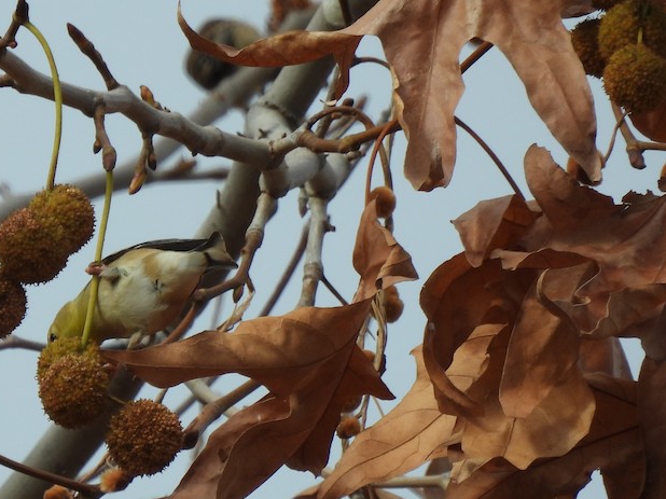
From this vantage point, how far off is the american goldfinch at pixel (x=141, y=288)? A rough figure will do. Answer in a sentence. From the look of it, the american goldfinch at pixel (x=141, y=288) is 78 centimeters from the camera.
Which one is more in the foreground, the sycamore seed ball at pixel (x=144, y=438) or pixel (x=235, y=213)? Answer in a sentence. Of the sycamore seed ball at pixel (x=144, y=438) and pixel (x=235, y=213), the one in front from the camera's view is the sycamore seed ball at pixel (x=144, y=438).
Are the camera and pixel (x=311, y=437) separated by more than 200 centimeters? no
